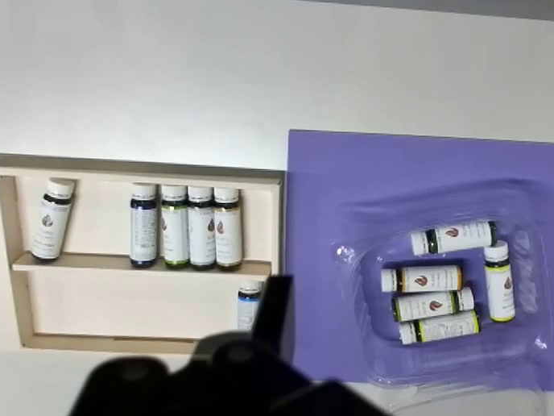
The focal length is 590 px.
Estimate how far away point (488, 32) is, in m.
0.517
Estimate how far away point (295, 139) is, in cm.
54.4
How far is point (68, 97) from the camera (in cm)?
52.8
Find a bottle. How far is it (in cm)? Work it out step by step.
Pixel: (46, 247)
Edges: (42, 263), (61, 179)
Span in pixels = √((61 − 42)² + (263 − 179)²) = 86 px
Physical span ≈ 8.4 cm
Depth = focal length × physical span / span in pixels = 590 × 8.4 / 86 = 57.6 cm
